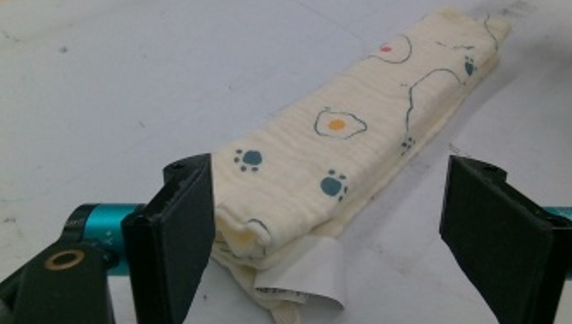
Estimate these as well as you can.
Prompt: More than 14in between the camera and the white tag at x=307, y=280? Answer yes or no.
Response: no

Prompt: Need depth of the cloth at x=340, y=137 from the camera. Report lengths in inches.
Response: Depth: 8.1in.

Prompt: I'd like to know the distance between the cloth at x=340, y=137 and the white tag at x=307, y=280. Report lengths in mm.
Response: Close to 81mm.

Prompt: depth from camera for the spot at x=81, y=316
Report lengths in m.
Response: About 0.053m.

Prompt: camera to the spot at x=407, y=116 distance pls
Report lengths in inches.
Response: That's 8.6in.

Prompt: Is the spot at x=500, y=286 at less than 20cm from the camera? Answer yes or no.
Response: yes

